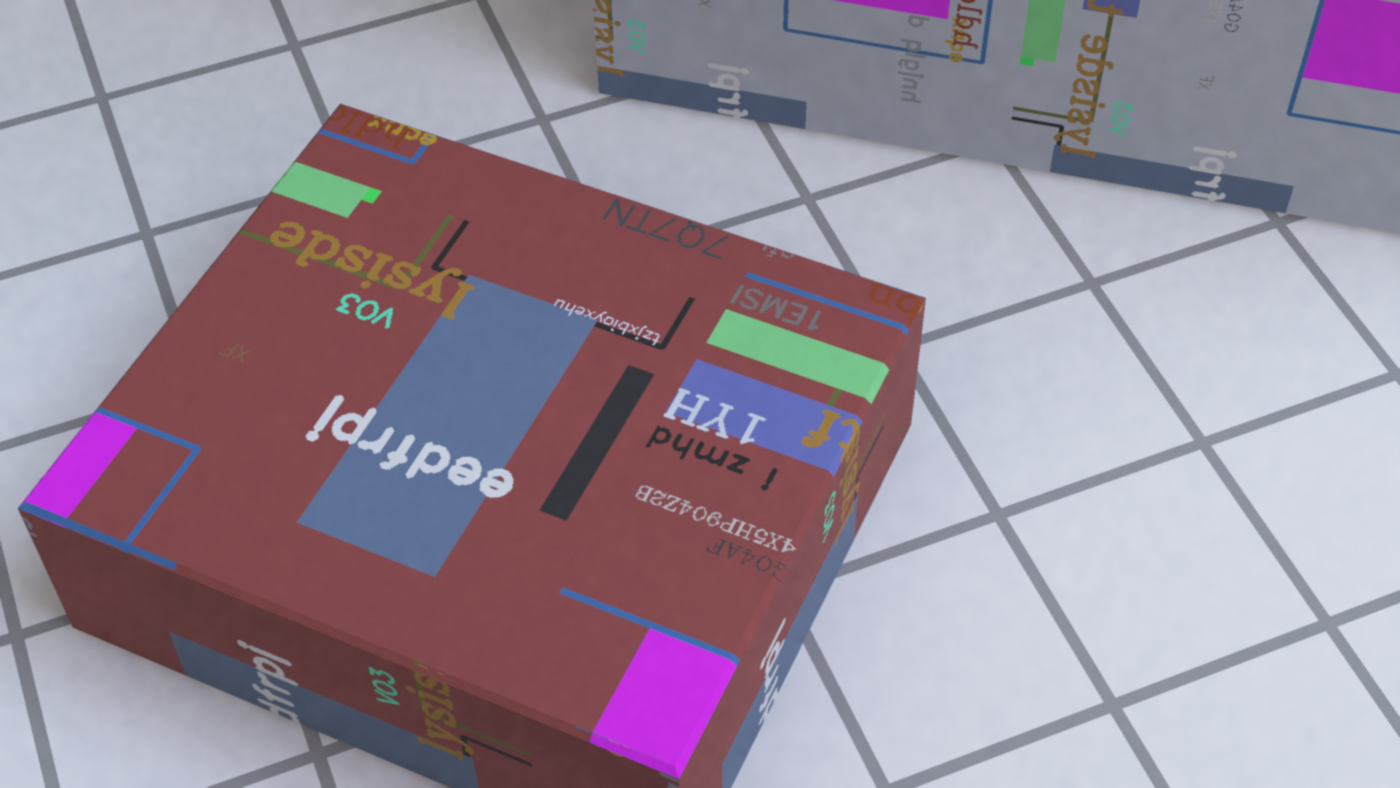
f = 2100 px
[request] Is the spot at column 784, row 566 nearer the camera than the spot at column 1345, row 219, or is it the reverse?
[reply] The spot at column 784, row 566.
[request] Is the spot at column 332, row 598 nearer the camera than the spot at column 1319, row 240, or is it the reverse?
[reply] The spot at column 332, row 598.
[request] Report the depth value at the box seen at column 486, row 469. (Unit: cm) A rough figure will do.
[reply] 24 cm.
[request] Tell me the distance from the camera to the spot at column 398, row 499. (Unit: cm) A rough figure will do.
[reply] 24 cm.
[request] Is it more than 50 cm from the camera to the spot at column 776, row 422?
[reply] No.
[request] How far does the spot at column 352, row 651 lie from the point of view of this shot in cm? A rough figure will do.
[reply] 23 cm.
